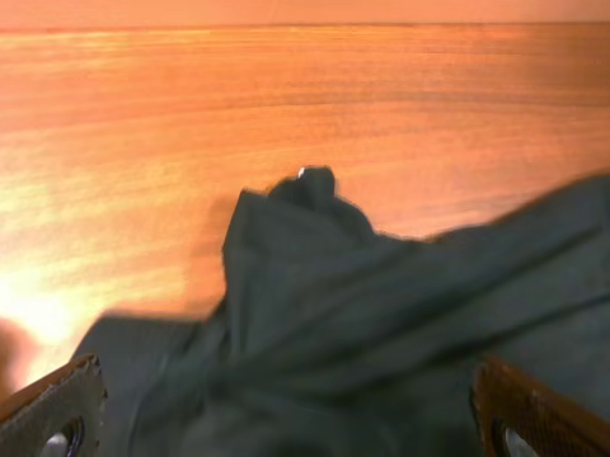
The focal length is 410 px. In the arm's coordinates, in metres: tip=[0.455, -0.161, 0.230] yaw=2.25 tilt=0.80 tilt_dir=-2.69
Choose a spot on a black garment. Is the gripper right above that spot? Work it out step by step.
Black garment: pixel (323, 367)
Where the gripper would land: (219, 366)
Offset right in the picture ≈ 0.085 m
Offset up in the picture ≈ 0.000 m
Picture right, in the arm's axes = (cos(yaw), sin(yaw)) = (cos(2.25), sin(2.25)) = (-0.628, 0.778)
Picture up, in the arm's axes = (-sin(yaw), cos(yaw)) = (-0.778, -0.628)
Move = offset right × picture right + offset up × picture up = 0.085 × (-0.628, 0.778) + 0.000 × (-0.778, -0.628) = (-0.053, 0.066) m
New position = tip + move = (0.455, -0.161) + (-0.053, 0.066) = (0.402, -0.095) m
Length of the move = √((-0.053)² + 0.066²) = 0.085 m
Lined up (within 0.02 m)? 0.085 ≥ 0.02, so no
